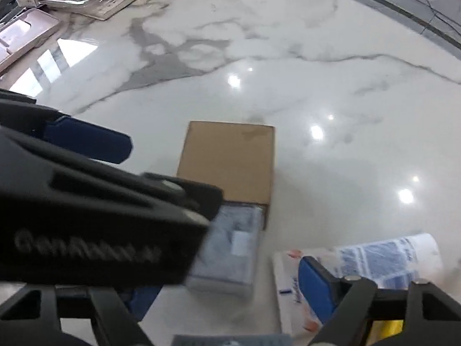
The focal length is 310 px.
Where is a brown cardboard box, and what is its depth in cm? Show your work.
Position in the image: (231, 157)
Endpoints: (181, 155), (272, 174)
Size in the image = √((272 − 181)² + (174 − 155)²) = 93 px
Physical size ≈ 5.7 cm
Depth = focal length × physical size / size in the image = 310 × 5.7 / 93 = 19.0 cm
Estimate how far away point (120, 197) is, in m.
0.07
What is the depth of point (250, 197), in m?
0.18
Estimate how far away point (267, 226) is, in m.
0.22
